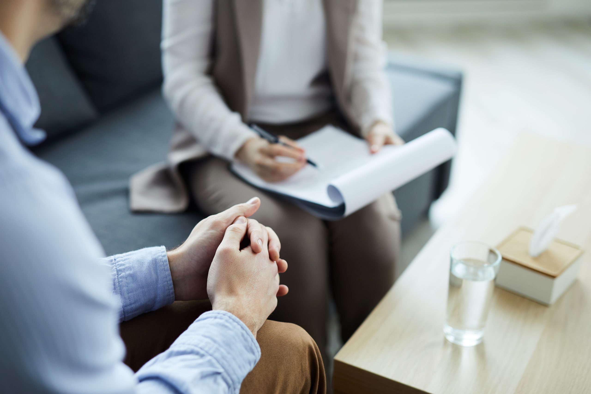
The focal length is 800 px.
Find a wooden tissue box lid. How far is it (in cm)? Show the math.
Pixel: (545, 259)
Edges: (499, 245), (575, 260)
Span in pixels = √((575 - 499)² + (260 - 245)²) = 77 px
Actual span ≈ 11.4 cm
Depth = focal length · actual span / span in pixels = 800 · 11.4 / 77 = 118.4 cm
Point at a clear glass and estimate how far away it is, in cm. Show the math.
Pixel: (470, 290)
Edges: (462, 345), (477, 242)
Span in pixels = √((477 - 462)² + (345 - 242)²) = 104 px
Actual span ≈ 13.9 cm
Depth = focal length · actual span / span in pixels = 800 · 13.9 / 104 = 106.9 cm
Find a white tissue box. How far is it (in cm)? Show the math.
Pixel: (537, 269)
Edges: (500, 263), (576, 273)
Span in pixels = √((576 - 500)² + (273 - 263)²) = 77 px
Actual span ≈ 10.9 cm
Depth = focal length · actual span / span in pixels = 800 · 10.9 / 77 = 113.2 cm
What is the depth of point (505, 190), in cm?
138.9
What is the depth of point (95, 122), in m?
1.724
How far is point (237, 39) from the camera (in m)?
1.382
